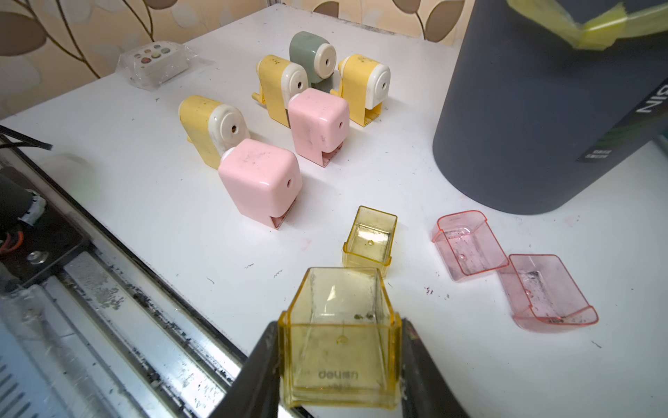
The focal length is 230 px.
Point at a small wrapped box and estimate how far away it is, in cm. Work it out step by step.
Location: (156, 65)
Edge pixels: (125, 79), (182, 44)
Size in the image = sqrt((182 - 125)^2 + (79 - 44)^2) = 67 px
Physical size ≈ 13.4 cm
Distance = focal length * physical size / size in the image = 230 * 13.4 / 67 = 46.0 cm
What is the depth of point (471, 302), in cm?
23.5
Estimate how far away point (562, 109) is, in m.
0.189
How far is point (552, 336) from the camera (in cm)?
21.7
